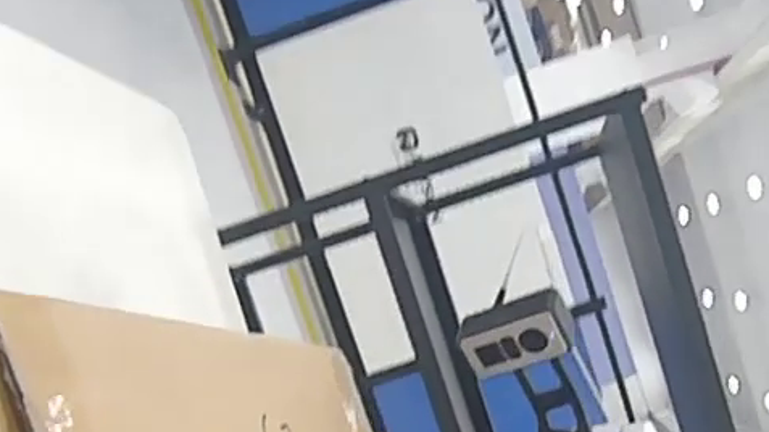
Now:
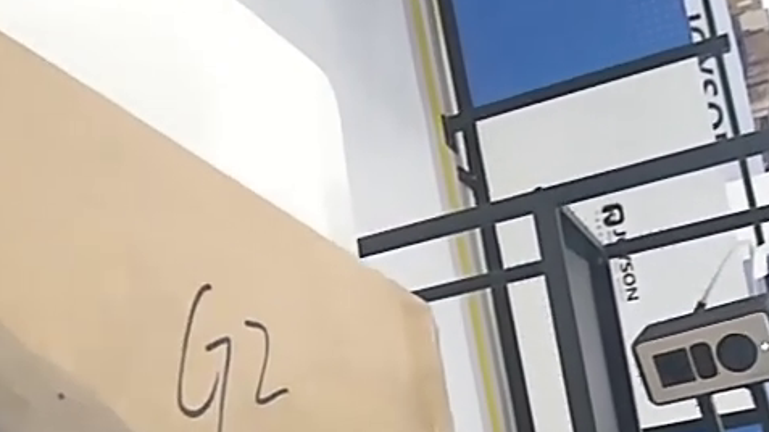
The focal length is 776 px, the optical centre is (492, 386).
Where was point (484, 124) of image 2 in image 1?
[264, 55]
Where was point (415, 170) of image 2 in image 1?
[207, 116]
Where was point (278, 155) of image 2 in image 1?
[155, 209]
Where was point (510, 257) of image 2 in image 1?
[315, 187]
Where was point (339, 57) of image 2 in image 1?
[105, 1]
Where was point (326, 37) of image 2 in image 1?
out of view
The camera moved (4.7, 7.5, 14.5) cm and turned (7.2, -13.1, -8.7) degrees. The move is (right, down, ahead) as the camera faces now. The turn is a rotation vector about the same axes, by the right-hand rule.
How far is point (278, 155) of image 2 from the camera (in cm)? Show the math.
In image 1: (155, 209)
Lens distortion: small
Without the rotation = (155, 209) rotated by (-7.2, 13.1, 8.7) degrees = (375, 286)
Disparity in y = 286 - 155 = 131 px
Pixels from centre = 286 - 386 = -100 px
Depth = (focal length * move down - pixels from centre * move ahead) / disparity = (776 * 7.5 - (-100) * 14.5) / 131 = (5820 - (-1450)) / 131 = 7270 / 131 = 55.5 cm
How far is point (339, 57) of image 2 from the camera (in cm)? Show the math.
In image 1: (105, 1)
Lens distortion: too large to triangulate
Depth ≈ 236.9 cm
